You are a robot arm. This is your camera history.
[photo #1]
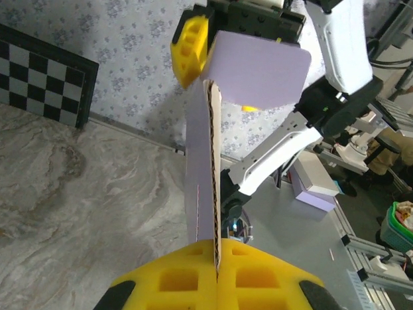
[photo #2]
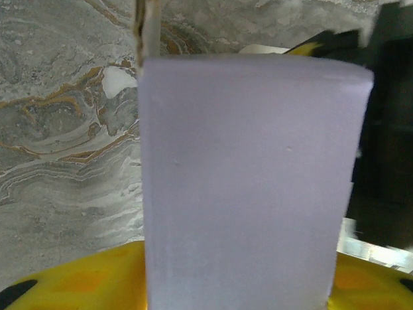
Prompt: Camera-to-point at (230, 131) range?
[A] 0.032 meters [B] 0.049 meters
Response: B

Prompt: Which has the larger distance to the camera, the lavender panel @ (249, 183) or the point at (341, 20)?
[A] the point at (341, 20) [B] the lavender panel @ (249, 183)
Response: A

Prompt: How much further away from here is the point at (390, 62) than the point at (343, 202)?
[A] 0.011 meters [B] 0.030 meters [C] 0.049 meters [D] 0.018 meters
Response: B

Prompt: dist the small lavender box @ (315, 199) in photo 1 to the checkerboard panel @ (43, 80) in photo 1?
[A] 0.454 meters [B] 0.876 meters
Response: B

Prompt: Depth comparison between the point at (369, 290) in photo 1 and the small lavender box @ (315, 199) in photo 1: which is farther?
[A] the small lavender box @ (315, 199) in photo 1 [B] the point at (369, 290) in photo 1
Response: A

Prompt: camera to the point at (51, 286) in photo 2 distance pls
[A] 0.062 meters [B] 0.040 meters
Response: A

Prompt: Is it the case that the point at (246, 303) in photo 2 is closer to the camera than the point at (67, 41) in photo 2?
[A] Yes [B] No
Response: A

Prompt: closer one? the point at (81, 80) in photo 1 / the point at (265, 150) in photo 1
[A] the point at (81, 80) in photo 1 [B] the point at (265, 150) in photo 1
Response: B

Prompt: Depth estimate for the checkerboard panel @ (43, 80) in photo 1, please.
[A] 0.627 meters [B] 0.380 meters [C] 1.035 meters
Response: A

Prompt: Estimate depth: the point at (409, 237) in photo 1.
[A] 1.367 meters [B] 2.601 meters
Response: A

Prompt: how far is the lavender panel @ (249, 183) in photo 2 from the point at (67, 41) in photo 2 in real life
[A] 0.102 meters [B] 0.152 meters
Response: B

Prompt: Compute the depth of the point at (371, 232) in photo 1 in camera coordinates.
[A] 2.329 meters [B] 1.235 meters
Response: A

